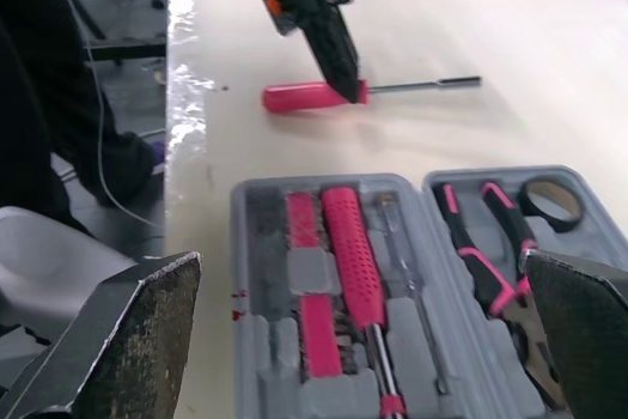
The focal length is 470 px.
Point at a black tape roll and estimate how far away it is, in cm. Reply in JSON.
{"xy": [547, 199], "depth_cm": 30.5}
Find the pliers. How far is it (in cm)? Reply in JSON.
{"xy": [510, 303], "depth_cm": 25.1}
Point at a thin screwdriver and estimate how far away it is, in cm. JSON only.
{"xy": [302, 95], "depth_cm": 37.2}
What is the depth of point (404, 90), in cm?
41.0
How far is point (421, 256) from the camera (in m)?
0.27
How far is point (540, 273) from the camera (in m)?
0.09
